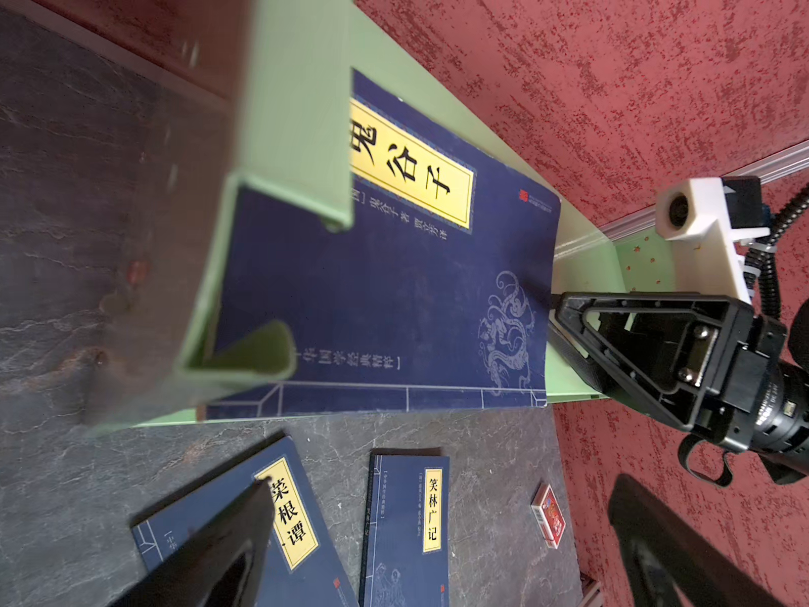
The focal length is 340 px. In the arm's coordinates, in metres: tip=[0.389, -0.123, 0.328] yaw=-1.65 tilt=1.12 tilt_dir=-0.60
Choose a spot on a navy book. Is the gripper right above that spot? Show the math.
Navy book: pixel (410, 300)
Going straight down, the gripper lands at: (174, 481)
Error right in the image ~ 0.013 m
Error up in the image ~ 0.070 m
Image right, in the arm's axes = (cos(yaw), sin(yaw)) = (cos(-1.65), sin(-1.65)) = (-0.079, -0.997)
Image up, in the arm's axes = (-sin(yaw), cos(yaw)) = (0.997, -0.079)
Move = error right * image right + error up * image up = 0.013 * (-0.079, -0.997) + 0.070 * (0.997, -0.079) = (0.069, -0.018) m
Goal = tip + move = (0.389, -0.123) + (0.069, -0.018) = (0.458, -0.141) m
Distance to move = sqrt(0.069**2 + (-0.018)**2) = 0.071 m
Lined up (within 0.02 m)? 0.071 >= 0.02, so no
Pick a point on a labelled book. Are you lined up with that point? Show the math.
Labelled book: pixel (407, 507)
Going straight down, the gripper lands at: (174, 481)
Error right in the image ~ 0.260 m
Error up in the image ~ -0.035 m
Image right, in the arm's axes = (cos(yaw), sin(yaw)) = (cos(-1.65), sin(-1.65)) = (-0.079, -0.997)
Image up, in the arm's axes = (-sin(yaw), cos(yaw)) = (0.997, -0.079)
Move = error right * image right + error up * image up = 0.260 * (-0.079, -0.997) + (-0.035) * (0.997, -0.079) = (-0.055, -0.256) m
Goal = tip + move = (0.389, -0.123) + (-0.055, -0.256) = (0.334, -0.379) m
Distance to move = sqrt((-0.055)**2 + (-0.256)**2) = 0.262 m
Lined up (within 0.02 m)? 0.262 >= 0.02, so no
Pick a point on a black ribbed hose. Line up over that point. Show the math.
Black ribbed hose: pixel (771, 283)
Going straight down, the gripper lands at: (174, 481)
Error right in the image ~ 0.218 m
Error up in the image ~ 0.109 m
Image right, in the arm's axes = (cos(yaw), sin(yaw)) = (cos(-1.65), sin(-1.65)) = (-0.079, -0.997)
Image up, in the arm's axes = (-sin(yaw), cos(yaw)) = (0.997, -0.079)
Move = error right * image right + error up * image up = 0.218 * (-0.079, -0.997) + 0.109 * (0.997, -0.079) = (0.091, -0.226) m
Goal = tip + move = (0.389, -0.123) + (0.091, -0.226) = (0.480, -0.349) m
Distance to move = sqrt(0.091**2 + (-0.226)**2) = 0.244 m
Lined up before moving (within 0.02 m)? 0.244 >= 0.02, so no
